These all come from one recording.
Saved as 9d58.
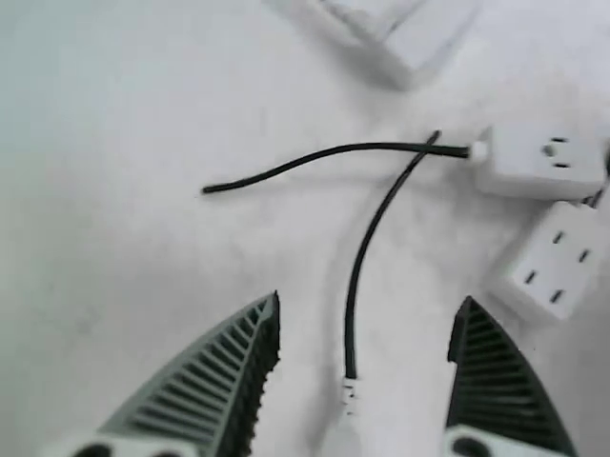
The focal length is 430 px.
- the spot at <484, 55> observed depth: 215 millimeters.
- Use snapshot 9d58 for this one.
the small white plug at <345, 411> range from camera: 192 millimeters.
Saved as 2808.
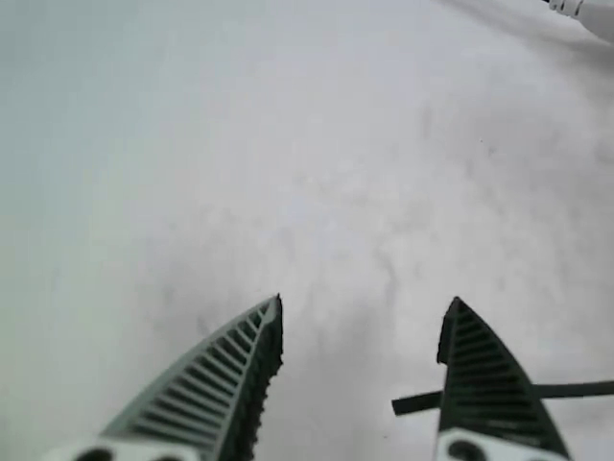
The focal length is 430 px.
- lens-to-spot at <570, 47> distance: 201 millimeters.
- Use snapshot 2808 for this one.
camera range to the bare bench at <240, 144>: 243 millimeters.
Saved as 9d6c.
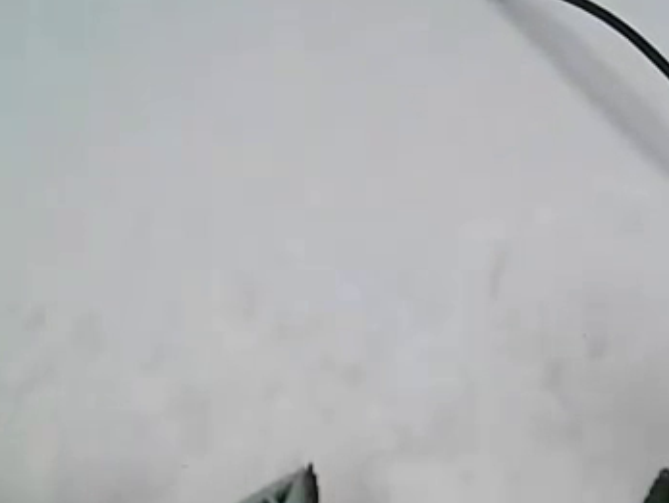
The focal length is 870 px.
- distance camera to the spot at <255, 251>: 245 millimeters.
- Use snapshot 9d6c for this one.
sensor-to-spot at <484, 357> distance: 219 millimeters.
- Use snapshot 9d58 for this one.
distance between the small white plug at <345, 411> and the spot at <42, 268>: 167 millimeters.
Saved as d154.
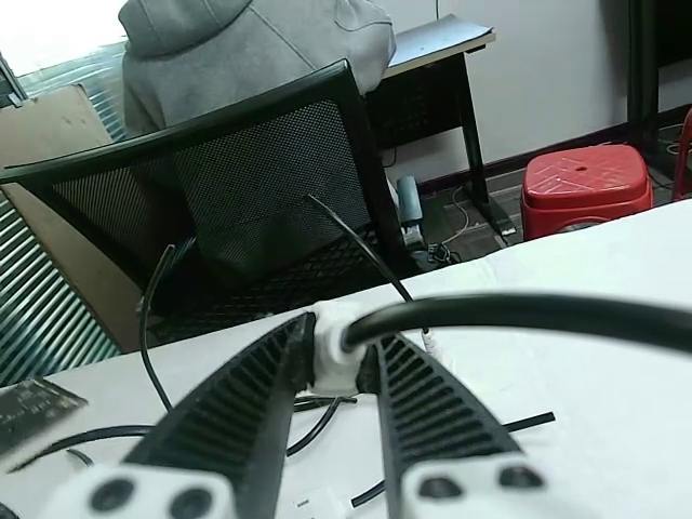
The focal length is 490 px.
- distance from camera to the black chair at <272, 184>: 641 millimeters.
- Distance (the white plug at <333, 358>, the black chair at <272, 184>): 544 millimeters.
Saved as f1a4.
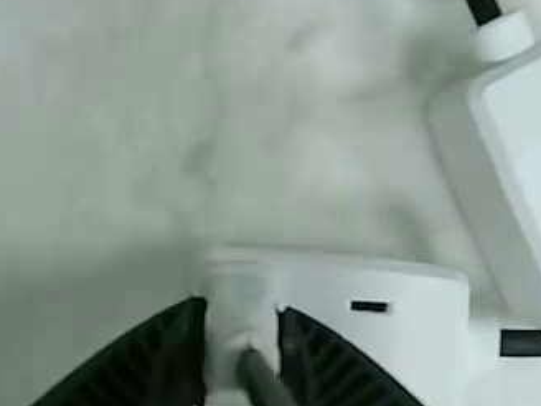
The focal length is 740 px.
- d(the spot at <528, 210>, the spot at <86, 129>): 86 millimeters.
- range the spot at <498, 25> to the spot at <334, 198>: 45 millimeters.
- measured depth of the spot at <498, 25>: 144 millimeters.
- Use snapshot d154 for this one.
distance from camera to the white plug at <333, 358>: 122 millimeters.
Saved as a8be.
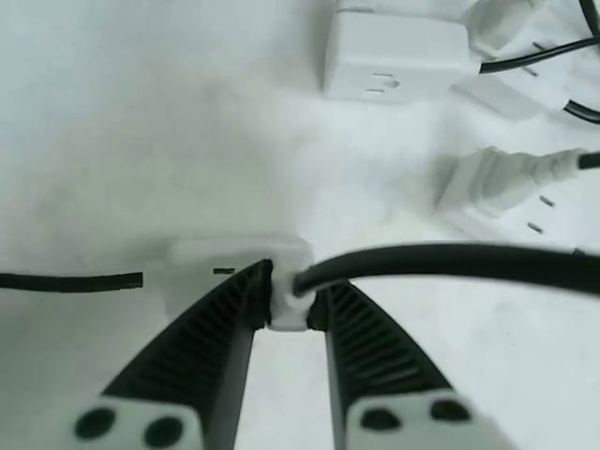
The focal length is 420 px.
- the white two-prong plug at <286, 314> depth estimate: 125 millimeters.
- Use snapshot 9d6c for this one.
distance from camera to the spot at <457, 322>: 226 millimeters.
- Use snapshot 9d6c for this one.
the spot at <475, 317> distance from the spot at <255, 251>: 64 millimeters.
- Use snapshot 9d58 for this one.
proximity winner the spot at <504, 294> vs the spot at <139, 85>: The spot at <504, 294>.
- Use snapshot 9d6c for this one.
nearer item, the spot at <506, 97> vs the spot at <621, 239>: The spot at <621, 239>.
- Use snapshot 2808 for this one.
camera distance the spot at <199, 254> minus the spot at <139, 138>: -58 millimeters.
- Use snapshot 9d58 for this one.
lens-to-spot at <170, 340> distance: 207 millimeters.
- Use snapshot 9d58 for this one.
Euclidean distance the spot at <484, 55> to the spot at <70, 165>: 222 millimeters.
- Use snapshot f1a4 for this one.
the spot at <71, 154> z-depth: 145 millimeters.
